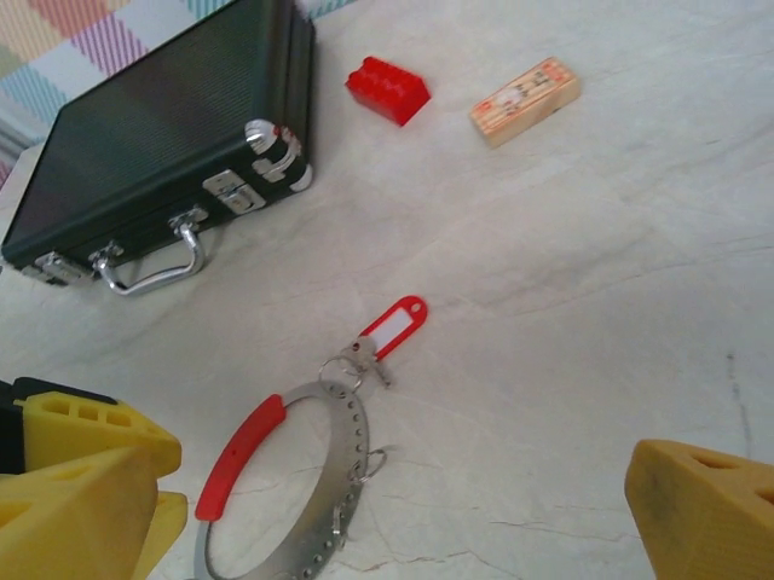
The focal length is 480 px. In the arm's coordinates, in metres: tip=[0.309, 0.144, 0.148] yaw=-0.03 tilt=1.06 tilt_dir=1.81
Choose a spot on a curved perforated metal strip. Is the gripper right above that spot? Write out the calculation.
Curved perforated metal strip: at (305, 550)
Where the gripper would land: (529, 525)
Error right in the image: about -0.112 m
Error up in the image: about -0.006 m
Image right, in the arm's axes = (cos(yaw), sin(yaw)) = (cos(-0.03), sin(-0.03)) = (1.000, -0.030)
Image up, in the arm's axes = (-sin(yaw), cos(yaw)) = (0.030, 1.000)
Move = error right * image right + error up * image up = -0.112 * (1.000, -0.030) + (-0.006) * (0.030, 1.000) = (-0.112, -0.003) m
New position = tip + move = (0.309, 0.144) + (-0.112, -0.003) = (0.197, 0.141) m
Length of the move = sqrt((-0.112)^2 + (-0.003)^2) = 0.112 m
Lined up (within 0.02 m)? 0.112 >= 0.02, so no
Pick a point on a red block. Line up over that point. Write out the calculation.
Red block: at (388, 90)
Where the gripper would land: (529, 525)
Error right in the image: about -0.047 m
Error up in the image: about 0.281 m
Image right, in the arm's axes = (cos(yaw), sin(yaw)) = (cos(-0.03), sin(-0.03)) = (1.000, -0.030)
Image up, in the arm's axes = (-sin(yaw), cos(yaw)) = (0.030, 1.000)
Move = error right * image right + error up * image up = -0.047 * (1.000, -0.030) + 0.281 * (0.030, 1.000) = (-0.039, 0.282) m
New position = tip + move = (0.309, 0.144) + (-0.039, 0.282) = (0.270, 0.426) m
Length of the move = sqrt((-0.039)^2 + 0.282^2) = 0.285 m
Lined up before the move (within 0.02 m)? 0.285 >= 0.02, so no
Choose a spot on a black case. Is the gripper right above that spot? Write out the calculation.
Black case: at (213, 108)
Where the gripper would land: (529, 525)
Error right in the image: about -0.168 m
Error up in the image: about 0.279 m
Image right, in the arm's axes = (cos(yaw), sin(yaw)) = (cos(-0.03), sin(-0.03)) = (1.000, -0.030)
Image up, in the arm's axes = (-sin(yaw), cos(yaw)) = (0.030, 1.000)
Move = error right * image right + error up * image up = -0.168 * (1.000, -0.030) + 0.279 * (0.030, 1.000) = (-0.160, 0.284) m
New position = tip + move = (0.309, 0.144) + (-0.160, 0.284) = (0.149, 0.428) m
Length of the move = sqrt((-0.160)^2 + 0.284^2) = 0.326 m
Lined up (within 0.02 m)? 0.326 >= 0.02, so no
